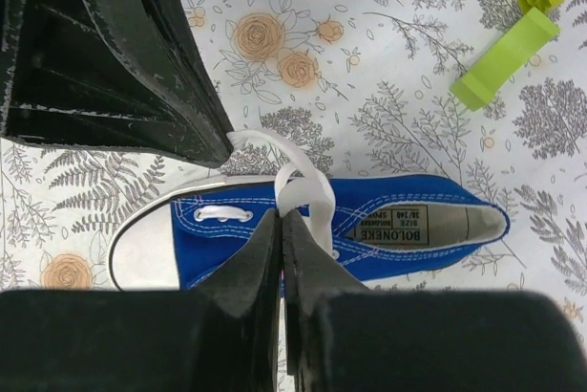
Query: In the image, which direction should the label at pixel (x=391, y=228) be nudged to increase its distance from the toy at pixel (x=534, y=29), left or right?
Result: left
Query: Viewed from the camera, which direction does the toy at pixel (x=534, y=29) move if it trades places with the label at pixel (x=391, y=228): right or left?
Result: left
Query: After a quarter turn clockwise of the image, which of the label at pixel (x=391, y=228) or the toy at pixel (x=534, y=29) lies closer to the left edge?
Result: the label
Query: Printing this photo line by line beginning at the top, would the label at pixel (x=391, y=228) start printing later than the toy at pixel (x=534, y=29)?
Result: yes
